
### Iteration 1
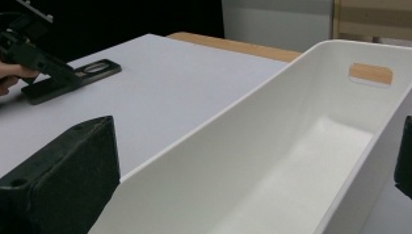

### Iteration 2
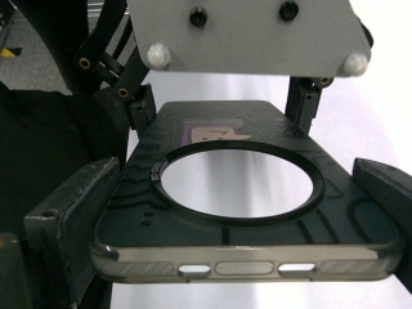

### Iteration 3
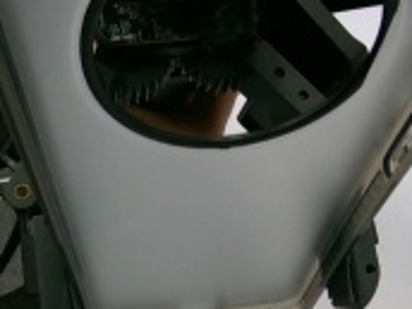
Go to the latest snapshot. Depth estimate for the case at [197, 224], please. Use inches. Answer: 5.1 inches or so.
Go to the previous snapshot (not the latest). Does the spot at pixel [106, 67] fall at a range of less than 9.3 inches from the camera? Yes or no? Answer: yes
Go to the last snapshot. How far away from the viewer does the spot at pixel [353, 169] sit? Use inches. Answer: Maybe 4.8 inches.
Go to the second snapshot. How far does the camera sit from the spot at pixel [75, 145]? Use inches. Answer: The spot at pixel [75, 145] sits about 11.4 inches away.
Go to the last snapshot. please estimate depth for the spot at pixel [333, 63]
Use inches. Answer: About 6.5 inches from the camera.
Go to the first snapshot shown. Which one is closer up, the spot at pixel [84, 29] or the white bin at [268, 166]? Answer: It's the white bin at [268, 166].
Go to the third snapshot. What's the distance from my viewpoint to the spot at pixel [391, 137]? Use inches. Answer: Estimated at 4.5 inches.
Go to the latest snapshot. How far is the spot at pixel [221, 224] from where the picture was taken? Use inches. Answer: Approximately 5.2 inches.
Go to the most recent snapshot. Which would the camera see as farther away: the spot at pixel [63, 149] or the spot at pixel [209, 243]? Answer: The spot at pixel [209, 243] sits farther back.
